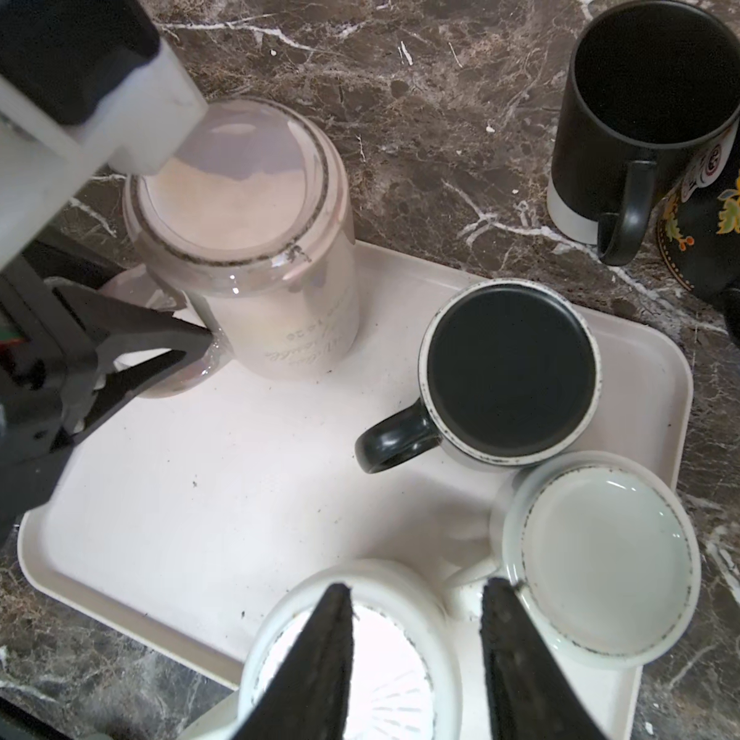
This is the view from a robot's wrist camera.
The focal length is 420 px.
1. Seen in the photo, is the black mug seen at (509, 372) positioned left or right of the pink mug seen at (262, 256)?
Right.
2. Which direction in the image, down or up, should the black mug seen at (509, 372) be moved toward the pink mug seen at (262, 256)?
Up.
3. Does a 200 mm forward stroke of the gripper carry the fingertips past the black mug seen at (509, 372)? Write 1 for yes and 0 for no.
1
